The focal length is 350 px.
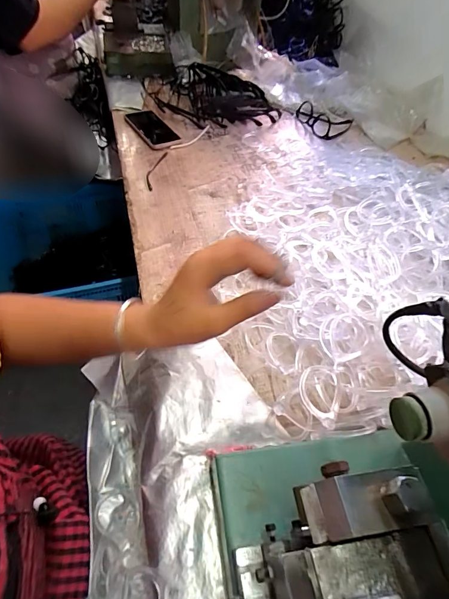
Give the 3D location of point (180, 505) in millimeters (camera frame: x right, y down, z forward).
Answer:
(-47, 216, 376)

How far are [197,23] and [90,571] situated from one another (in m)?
1.31

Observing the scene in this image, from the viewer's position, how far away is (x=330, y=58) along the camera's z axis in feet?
4.15

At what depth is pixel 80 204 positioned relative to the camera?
4.706ft

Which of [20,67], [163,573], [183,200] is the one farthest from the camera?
[20,67]

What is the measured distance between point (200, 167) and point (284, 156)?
8.38 inches

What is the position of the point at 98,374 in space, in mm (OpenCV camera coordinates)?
(-188, 110, 514)

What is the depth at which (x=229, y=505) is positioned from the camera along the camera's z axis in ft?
1.15

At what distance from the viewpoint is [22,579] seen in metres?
0.26

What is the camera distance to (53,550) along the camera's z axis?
0.39 metres

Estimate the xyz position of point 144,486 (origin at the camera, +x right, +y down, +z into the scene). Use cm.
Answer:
(-9.1, 20.7, 39.4)

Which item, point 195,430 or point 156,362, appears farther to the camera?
point 156,362

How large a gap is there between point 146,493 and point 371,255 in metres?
0.47

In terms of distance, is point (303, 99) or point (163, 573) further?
point (303, 99)

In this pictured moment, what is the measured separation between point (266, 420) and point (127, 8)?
1288 mm

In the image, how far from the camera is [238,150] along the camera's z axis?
87.0 cm

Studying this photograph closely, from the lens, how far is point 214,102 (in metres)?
0.89

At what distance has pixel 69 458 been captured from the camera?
1.723 ft

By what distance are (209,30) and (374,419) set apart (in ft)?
3.85

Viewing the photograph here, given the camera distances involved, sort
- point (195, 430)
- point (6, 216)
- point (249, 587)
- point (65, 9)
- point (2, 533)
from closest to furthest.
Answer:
point (2, 533)
point (249, 587)
point (195, 430)
point (65, 9)
point (6, 216)

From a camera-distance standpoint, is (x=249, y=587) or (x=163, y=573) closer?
(x=249, y=587)

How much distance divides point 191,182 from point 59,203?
0.96 metres

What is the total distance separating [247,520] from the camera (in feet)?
1.11
